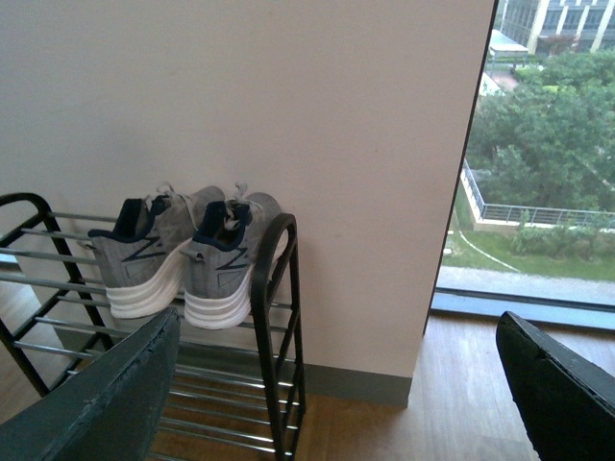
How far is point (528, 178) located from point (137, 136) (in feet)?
2.988

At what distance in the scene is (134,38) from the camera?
20.90 inches

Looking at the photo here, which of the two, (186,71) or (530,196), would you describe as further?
(530,196)

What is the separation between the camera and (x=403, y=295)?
711 mm

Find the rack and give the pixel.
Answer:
(282,317)

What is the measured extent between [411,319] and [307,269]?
0.752 feet

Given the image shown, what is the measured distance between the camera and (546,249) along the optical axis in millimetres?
1093

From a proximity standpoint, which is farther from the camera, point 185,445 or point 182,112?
point 185,445

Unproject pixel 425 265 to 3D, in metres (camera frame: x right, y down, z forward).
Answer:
(0.205, 0.053, 0.667)

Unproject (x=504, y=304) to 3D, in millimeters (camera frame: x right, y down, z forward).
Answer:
(633, 224, 1223)

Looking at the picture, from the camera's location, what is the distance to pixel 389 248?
657 mm

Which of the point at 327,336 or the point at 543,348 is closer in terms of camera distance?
the point at 543,348

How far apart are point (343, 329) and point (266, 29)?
56.1 cm

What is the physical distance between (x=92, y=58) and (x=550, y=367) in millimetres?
666

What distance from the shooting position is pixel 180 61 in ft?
1.768

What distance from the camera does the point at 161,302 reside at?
0.435 metres

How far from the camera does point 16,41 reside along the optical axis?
0.559 metres

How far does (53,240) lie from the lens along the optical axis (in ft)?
2.382
